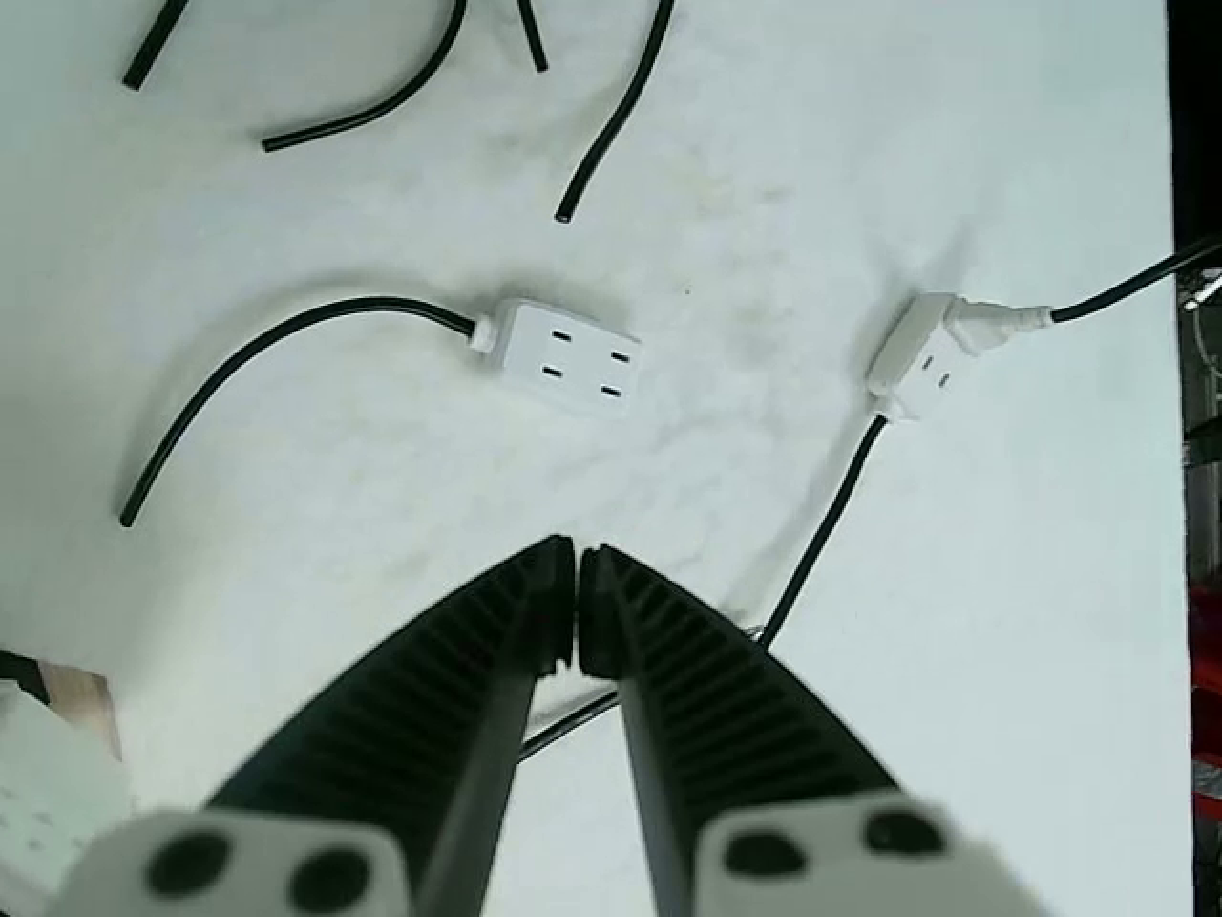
the plug seen at (558, 354) width (real) = 0.027 m
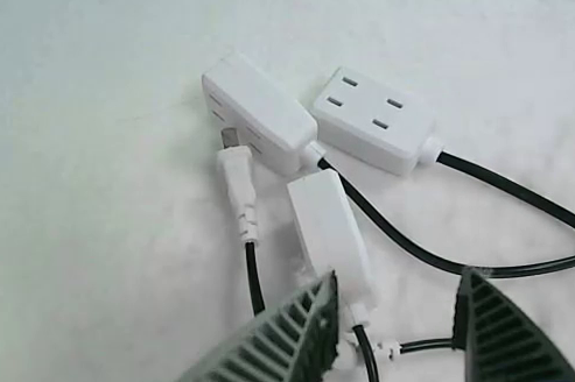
the small white plug seen at (381, 126) width (real) = 0.029 m
